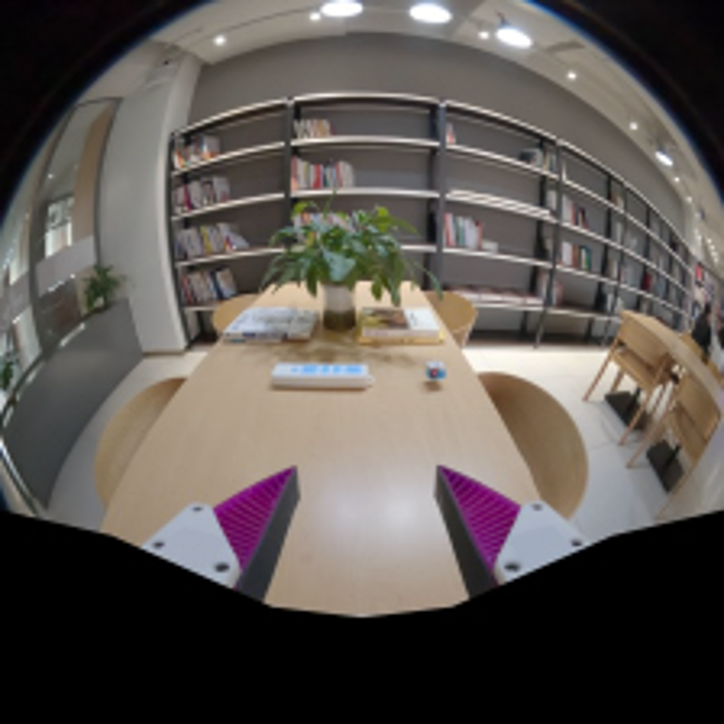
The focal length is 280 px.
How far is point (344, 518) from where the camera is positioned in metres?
0.320

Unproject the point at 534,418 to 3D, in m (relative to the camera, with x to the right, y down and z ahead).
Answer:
(0.405, 0.135, 0.566)

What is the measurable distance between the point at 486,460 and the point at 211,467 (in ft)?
1.408

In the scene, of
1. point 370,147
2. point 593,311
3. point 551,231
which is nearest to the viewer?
point 370,147

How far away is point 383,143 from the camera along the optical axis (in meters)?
1.601

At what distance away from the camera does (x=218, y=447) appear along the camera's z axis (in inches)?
16.09

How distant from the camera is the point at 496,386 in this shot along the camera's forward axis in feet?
2.166

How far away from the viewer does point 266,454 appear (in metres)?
0.408

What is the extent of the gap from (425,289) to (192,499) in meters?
2.296

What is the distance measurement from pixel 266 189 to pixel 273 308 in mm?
1623

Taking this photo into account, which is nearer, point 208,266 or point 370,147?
point 370,147

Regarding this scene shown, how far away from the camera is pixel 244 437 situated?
43.5 centimetres

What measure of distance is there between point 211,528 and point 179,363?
250.6 cm

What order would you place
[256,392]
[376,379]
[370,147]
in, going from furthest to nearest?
[370,147] → [376,379] → [256,392]

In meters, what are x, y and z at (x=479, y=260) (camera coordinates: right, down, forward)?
(1.023, -0.881, 2.210)

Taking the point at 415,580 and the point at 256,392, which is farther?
the point at 256,392

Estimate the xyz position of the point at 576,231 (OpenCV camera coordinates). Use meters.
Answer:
(1.990, -1.207, 1.816)

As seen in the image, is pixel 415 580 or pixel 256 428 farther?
pixel 256 428

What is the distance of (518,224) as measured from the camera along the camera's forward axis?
2.014 meters

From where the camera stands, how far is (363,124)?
1.616 metres

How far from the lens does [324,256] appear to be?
576mm

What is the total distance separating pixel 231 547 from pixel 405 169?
2392 mm

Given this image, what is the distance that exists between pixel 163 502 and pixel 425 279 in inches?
91.50
